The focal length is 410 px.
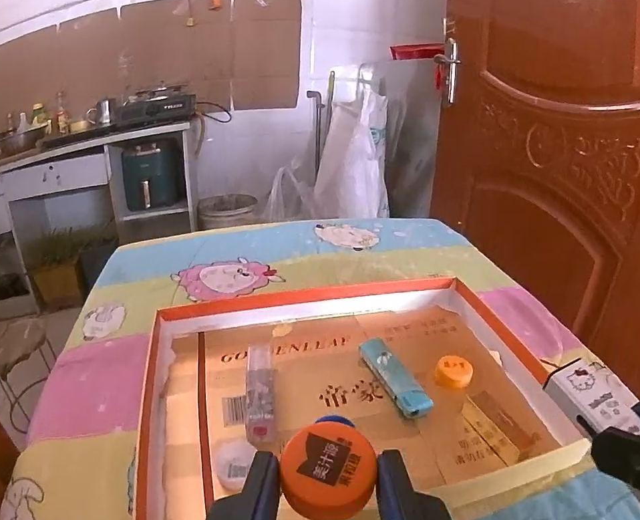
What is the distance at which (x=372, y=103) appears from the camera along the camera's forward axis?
1407 mm

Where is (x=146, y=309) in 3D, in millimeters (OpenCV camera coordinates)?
(-189, 47, 417)

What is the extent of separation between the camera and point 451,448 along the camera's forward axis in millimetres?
248

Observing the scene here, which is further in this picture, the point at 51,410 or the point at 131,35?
the point at 131,35

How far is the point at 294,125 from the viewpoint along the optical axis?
2053 millimetres

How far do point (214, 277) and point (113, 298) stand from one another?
0.413ft

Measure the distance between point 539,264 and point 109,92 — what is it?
2.009 meters

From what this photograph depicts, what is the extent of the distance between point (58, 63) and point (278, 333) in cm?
213.7

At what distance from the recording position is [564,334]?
15.22 inches

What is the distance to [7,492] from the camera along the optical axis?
189 millimetres

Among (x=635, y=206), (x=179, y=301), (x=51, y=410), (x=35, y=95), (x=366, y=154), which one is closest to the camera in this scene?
(x=51, y=410)

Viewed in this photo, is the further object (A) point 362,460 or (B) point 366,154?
(B) point 366,154

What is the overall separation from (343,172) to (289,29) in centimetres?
98.3

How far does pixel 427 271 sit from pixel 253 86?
176.9 cm

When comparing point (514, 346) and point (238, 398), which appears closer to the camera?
point (238, 398)

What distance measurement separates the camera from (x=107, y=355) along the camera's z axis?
33.9 centimetres

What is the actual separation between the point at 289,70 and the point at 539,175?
5.178ft

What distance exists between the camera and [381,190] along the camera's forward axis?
1.521m

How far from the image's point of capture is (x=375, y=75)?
6.721 feet

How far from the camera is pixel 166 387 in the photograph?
0.974ft

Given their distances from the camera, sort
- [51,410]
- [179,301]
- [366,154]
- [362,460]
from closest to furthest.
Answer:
[362,460], [51,410], [179,301], [366,154]

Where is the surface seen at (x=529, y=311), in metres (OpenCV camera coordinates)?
(0.239, 0.049, 0.424)

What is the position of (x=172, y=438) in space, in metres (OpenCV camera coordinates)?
(-0.103, 0.118, 0.250)
